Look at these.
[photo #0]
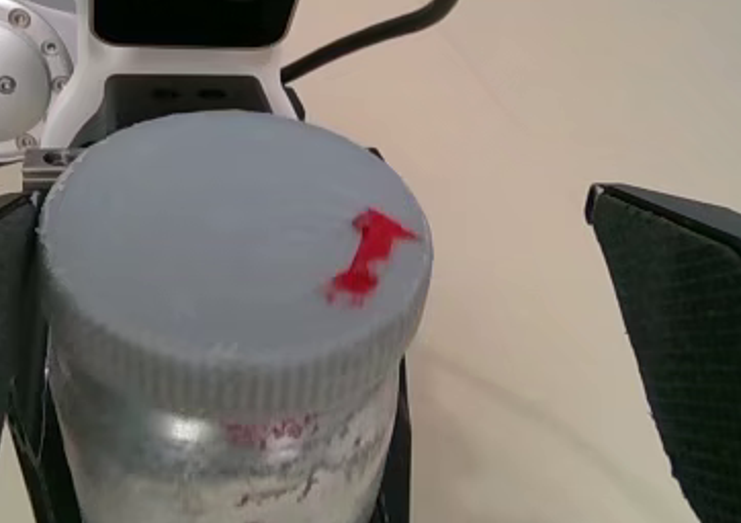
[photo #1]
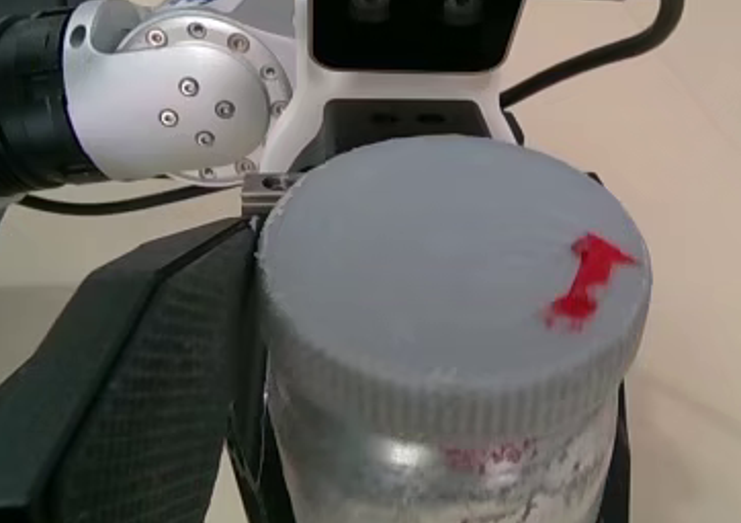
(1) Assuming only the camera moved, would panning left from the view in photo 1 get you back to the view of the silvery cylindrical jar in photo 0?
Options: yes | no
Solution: no
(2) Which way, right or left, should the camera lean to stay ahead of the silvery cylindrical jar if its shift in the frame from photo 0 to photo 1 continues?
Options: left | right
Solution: right
